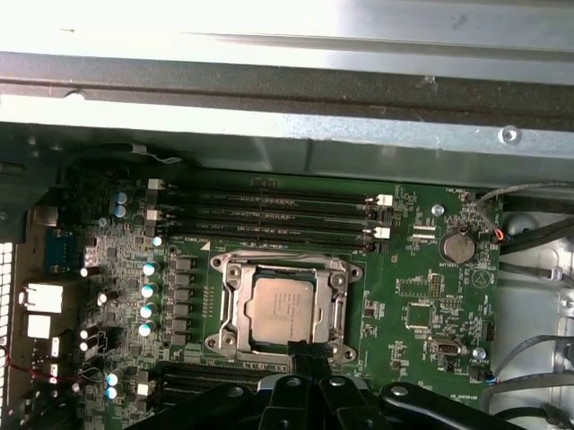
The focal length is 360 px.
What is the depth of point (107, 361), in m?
0.246
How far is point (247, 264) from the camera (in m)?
0.238
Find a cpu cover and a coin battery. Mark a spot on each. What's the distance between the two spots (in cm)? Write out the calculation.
Cpu cover: pixel (284, 265), depth ≈ 24.0 cm
Coin battery: pixel (457, 244), depth ≈ 23.2 cm
Gap in the image plane ≈ 11.5 cm
Depth gap = 24.0 − 23.2 = 0.8 cm
Distance = √(gap in the image plane² + depth gap²) = √(11.5² + 0.8²) = 11.5 cm
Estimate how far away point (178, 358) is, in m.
0.245
